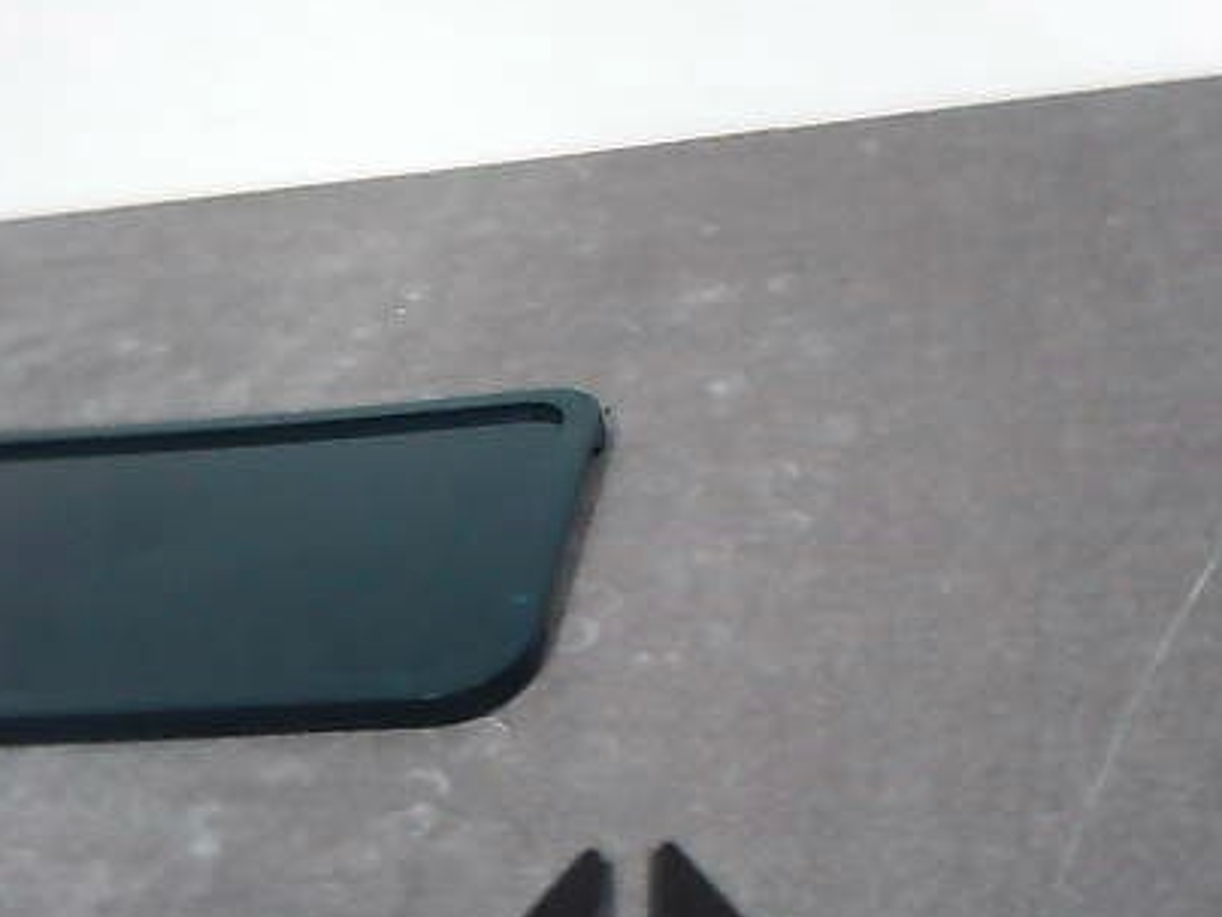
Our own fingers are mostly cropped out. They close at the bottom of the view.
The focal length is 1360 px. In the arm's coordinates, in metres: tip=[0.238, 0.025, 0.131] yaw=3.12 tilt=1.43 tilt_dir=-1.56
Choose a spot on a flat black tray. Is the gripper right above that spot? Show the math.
Flat black tray: at (146, 570)
Where the gripper would land: below the image
Gap right in the image ≈ -0.166 m
Gap up in the image ≈ 0.265 m
Image right, in the arm's axes = (cos(yaw), sin(yaw)) = (cos(3.12), sin(3.12)) = (-1.000, 0.022)
Image up, in the arm's axes = (-sin(yaw), cos(yaw)) = (-0.022, -1.000)
Move = gap right × image right + gap up × image up = -0.166 × (-1.000, 0.022) + 0.265 × (-0.022, -1.000) = (0.160, -0.269) m
Target = tip + move = (0.238, 0.025) + (0.160, -0.269) = (0.398, -0.244) m
Length of the move = √(0.160² + (-0.269)²) = 0.313 m
Lined up (within 0.02 m)? 0.313 ≥ 0.02, so no
